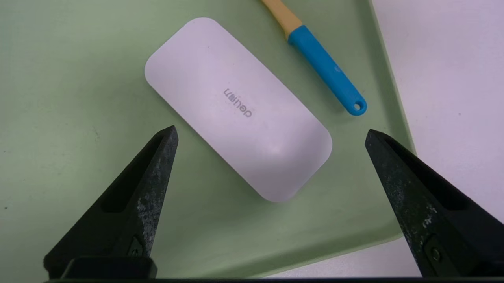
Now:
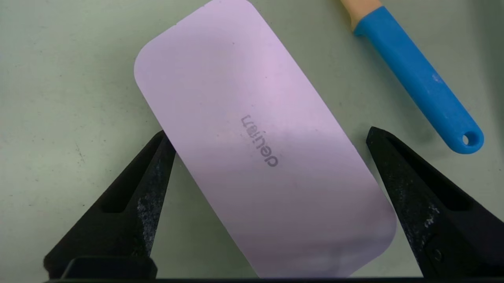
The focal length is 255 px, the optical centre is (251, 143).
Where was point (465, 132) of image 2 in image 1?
[355, 101]
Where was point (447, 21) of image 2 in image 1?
[347, 34]
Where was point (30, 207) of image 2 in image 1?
[59, 175]
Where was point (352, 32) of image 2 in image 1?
[287, 42]
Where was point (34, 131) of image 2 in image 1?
[59, 118]
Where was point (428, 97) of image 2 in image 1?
[333, 81]
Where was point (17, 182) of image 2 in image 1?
[48, 157]
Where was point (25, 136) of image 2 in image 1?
[52, 123]
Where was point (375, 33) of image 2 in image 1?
[299, 42]
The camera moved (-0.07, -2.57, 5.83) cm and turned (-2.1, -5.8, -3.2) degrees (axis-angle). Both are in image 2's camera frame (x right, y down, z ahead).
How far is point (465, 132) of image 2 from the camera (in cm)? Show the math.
Same point in image 1: (355, 101)
Lens distortion: small
Corrected for the turn = (355, 101) rotated by (2.1, 5.8, 3.2) degrees = (390, 96)
Shift in x = 390 − 465 = -75 px
Pixels from centre = 390 − 251 = 139 px
Depth = (focal length × move right − pixels from centre × move ahead) ÷ shift = (255 × (-0.07) − 139 × 5.83) ÷ (-75) = (-17.85 − 810.37) ÷ (-75) = -828.22 ÷ (-75) = 11.0 cm
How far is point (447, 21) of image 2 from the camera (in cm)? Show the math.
Same point in image 1: (347, 34)
Lens distortion: small
Corrected for the turn = (347, 34) rotated by (2.1, 5.8, 3.2) degrees = (386, 24)
Shift in x = 386 − 447 = -61 px
Pixels from centre = 386 − 251 = 135 px
Depth = (focal length × move right − pixels from centre × move ahead) ÷ shift = (255 × (-0.07) − 135 × 5.83) ÷ (-61) = (-17.85 − 787.05) ÷ (-61) = -804.9 ÷ (-61) = 13.2 cm
